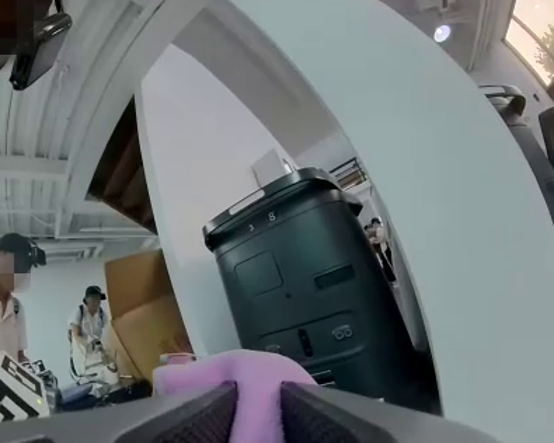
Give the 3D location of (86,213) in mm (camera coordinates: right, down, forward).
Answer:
(-2360, -241, 2130)

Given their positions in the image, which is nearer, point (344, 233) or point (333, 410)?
point (333, 410)

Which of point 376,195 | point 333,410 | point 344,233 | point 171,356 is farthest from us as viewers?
point 344,233

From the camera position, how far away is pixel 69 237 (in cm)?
218.7

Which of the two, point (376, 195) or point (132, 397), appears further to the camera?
point (132, 397)

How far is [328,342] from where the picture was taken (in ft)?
1.734

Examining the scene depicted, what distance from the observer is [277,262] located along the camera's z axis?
0.636 meters

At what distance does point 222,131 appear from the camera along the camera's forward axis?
6.360 ft

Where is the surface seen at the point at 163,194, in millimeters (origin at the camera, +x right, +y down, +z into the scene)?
(-542, -153, 969)

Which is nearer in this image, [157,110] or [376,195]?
[376,195]

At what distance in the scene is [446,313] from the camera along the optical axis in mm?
213

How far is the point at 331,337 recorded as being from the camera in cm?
53.0

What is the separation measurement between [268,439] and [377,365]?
22.29 inches

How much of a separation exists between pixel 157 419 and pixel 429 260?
302 mm

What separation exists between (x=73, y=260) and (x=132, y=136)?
2.415 m

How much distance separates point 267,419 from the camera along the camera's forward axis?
0.253 ft

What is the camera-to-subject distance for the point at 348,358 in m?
0.499

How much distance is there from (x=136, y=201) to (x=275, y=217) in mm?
2410

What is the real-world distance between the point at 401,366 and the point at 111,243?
4035 mm

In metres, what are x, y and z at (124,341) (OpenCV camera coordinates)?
(-0.642, 0.468, 0.654)

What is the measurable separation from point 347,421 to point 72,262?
4.036 metres

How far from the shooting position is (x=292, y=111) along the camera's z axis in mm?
4067

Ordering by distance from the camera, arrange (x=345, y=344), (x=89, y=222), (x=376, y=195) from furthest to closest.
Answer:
(x=89, y=222)
(x=345, y=344)
(x=376, y=195)
